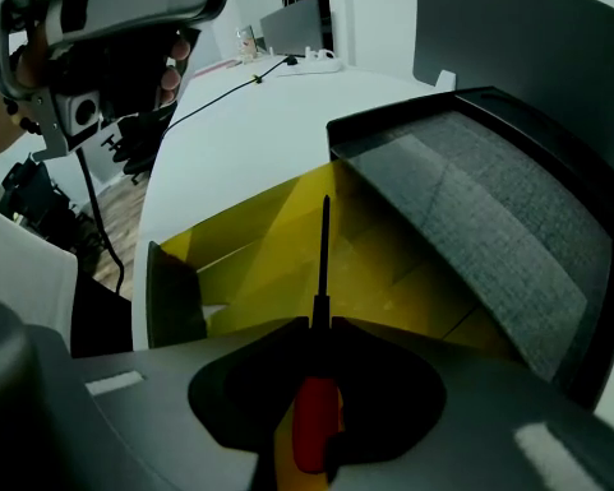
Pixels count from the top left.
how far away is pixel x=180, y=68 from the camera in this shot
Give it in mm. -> 85 millimetres
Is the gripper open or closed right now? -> It's closed on the red-handled tool.
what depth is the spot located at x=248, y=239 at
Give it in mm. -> 164 millimetres
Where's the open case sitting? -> The open case is on the white table.
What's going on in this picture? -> A gripper holds a red-handled tool with a thin dark shaft over an open case with a yellow interior on a white table, with another handheld device at the upper left.
